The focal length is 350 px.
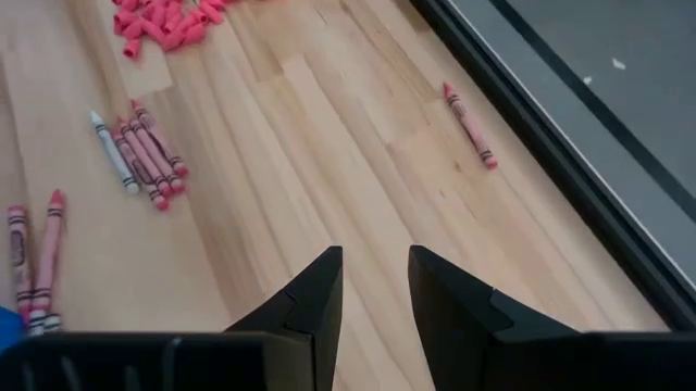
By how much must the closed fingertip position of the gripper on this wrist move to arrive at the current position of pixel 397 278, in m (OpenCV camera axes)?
(0.028, 0.041, 0.151)

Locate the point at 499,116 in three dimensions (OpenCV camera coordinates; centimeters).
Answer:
(14.0, -7.4, 31.8)

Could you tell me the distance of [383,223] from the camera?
27.6 cm

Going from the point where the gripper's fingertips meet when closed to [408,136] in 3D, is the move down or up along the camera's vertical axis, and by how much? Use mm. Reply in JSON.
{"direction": "up", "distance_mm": 73}

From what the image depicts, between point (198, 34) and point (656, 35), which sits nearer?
point (198, 34)

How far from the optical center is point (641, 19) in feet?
5.12

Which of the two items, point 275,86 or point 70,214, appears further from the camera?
point 275,86

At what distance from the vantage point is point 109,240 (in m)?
0.27

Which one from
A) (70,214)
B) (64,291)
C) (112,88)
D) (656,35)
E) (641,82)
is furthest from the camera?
(656,35)

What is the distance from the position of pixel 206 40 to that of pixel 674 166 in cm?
162.9

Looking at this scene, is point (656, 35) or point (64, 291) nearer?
point (64, 291)

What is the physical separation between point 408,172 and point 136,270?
0.22 metres

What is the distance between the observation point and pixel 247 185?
0.939ft

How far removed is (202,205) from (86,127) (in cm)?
13.3

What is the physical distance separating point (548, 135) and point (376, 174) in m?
0.15

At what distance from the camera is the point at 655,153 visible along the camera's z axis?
4.237 ft

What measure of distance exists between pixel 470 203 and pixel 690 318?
16.1 centimetres

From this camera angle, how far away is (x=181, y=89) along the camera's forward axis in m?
0.32

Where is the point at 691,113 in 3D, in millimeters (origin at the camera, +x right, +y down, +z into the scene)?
(1349, -331, 1364)

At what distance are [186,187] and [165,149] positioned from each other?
1.53 inches

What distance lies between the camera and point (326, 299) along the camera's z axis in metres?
0.07

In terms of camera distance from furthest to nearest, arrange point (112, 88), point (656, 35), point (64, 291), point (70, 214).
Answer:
point (656, 35) → point (112, 88) → point (70, 214) → point (64, 291)

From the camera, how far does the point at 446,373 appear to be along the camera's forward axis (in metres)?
0.08

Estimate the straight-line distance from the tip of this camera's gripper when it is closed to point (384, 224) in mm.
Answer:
168

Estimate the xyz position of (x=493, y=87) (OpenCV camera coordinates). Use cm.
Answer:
(13.3, -10.0, 31.6)

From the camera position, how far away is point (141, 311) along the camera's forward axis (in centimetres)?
24.7

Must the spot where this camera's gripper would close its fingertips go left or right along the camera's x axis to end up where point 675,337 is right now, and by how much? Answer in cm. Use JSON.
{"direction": "right", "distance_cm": 2.3}
